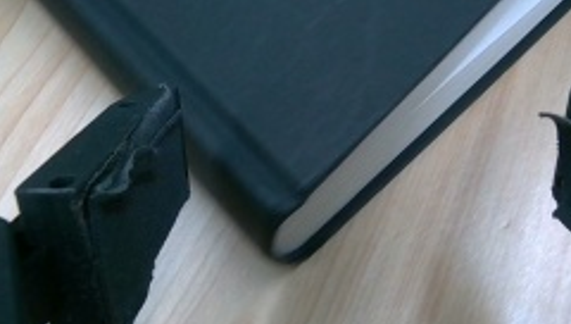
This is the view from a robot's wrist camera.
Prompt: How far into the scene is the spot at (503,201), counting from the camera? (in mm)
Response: Roughly 136 mm.

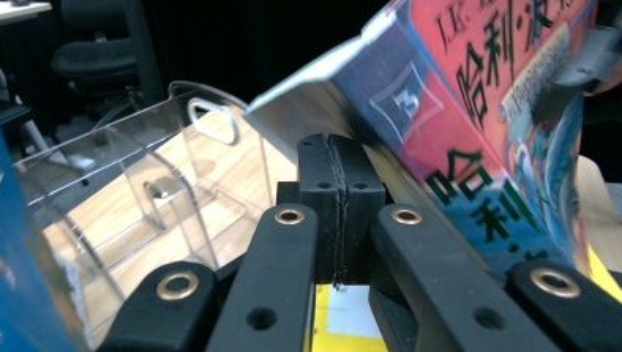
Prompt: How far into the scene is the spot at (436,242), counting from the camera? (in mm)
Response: Roughly 68 mm.

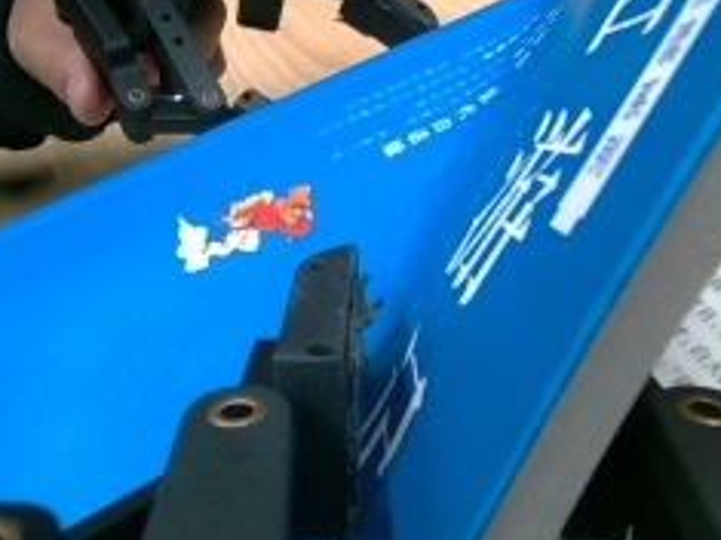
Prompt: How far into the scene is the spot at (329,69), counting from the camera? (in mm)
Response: Roughly 388 mm.

